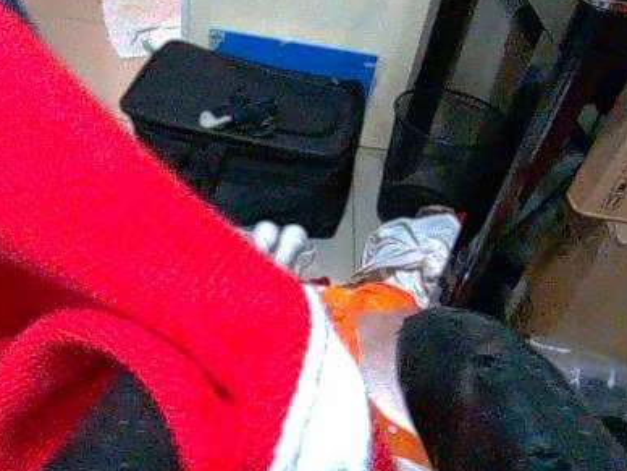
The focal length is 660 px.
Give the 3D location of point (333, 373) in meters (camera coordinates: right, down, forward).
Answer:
(0.002, 0.015, 0.069)

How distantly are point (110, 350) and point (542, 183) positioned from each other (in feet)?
2.647

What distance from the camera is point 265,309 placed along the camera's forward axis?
7.1cm

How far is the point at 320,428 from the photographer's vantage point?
0.065m

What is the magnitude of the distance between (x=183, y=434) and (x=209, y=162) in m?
1.102

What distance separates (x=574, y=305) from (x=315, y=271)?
1.449 feet

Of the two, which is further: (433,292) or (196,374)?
(433,292)

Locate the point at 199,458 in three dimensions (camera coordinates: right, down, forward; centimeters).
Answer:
(-1.1, 2.2, 6.3)

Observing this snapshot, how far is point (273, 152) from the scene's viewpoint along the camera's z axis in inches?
44.50

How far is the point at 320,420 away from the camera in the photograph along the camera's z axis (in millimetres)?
65

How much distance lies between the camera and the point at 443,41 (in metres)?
1.266

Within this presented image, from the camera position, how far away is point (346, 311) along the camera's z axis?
822 mm

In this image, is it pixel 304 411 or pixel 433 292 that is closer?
pixel 304 411

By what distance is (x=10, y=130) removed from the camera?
7.8cm

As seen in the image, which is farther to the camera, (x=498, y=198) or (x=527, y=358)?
(x=498, y=198)

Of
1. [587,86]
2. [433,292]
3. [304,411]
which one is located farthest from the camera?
[433,292]

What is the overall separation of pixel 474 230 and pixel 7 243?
2.843 feet

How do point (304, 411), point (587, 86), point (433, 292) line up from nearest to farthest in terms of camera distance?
1. point (304, 411)
2. point (587, 86)
3. point (433, 292)

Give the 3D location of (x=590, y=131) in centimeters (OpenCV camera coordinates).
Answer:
(32.3, -12.0, 79.0)

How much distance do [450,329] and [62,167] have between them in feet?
0.179

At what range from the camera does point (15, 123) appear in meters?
0.079

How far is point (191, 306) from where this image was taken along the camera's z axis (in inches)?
2.77

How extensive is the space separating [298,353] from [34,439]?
42 millimetres
